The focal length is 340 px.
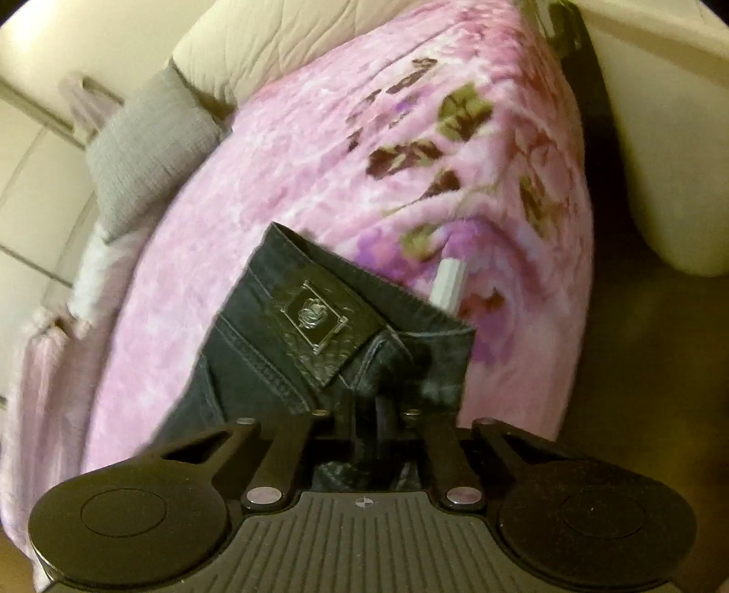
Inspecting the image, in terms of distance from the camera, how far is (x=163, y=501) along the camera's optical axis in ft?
0.154

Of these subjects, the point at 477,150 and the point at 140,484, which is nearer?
the point at 140,484

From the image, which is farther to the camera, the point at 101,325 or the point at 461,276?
the point at 101,325

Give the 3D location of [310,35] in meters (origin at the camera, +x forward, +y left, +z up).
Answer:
(0.519, 0.085, 0.573)

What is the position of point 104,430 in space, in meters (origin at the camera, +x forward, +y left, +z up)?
(0.516, 0.511, -0.251)

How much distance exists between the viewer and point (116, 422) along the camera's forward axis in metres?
0.483

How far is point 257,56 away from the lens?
59.8 cm

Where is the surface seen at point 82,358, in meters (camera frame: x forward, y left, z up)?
(0.613, 0.660, -0.120)

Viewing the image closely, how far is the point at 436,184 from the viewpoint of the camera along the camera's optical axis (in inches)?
8.88

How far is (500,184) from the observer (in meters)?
0.220

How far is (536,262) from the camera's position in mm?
239

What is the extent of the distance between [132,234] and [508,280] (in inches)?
32.89

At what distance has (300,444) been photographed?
0.075 m

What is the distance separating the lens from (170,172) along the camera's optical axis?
71.0 cm

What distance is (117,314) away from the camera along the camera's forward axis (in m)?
0.685

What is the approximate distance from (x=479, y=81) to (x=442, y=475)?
32.5 centimetres

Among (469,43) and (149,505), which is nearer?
(149,505)

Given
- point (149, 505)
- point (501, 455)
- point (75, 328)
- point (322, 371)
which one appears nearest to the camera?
point (149, 505)

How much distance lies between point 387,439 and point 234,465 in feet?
0.136

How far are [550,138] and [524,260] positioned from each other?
0.160 meters

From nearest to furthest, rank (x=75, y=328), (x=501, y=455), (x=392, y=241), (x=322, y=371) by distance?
1. (x=501, y=455)
2. (x=322, y=371)
3. (x=392, y=241)
4. (x=75, y=328)

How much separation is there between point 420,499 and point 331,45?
75.4cm

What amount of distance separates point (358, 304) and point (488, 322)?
0.354 feet
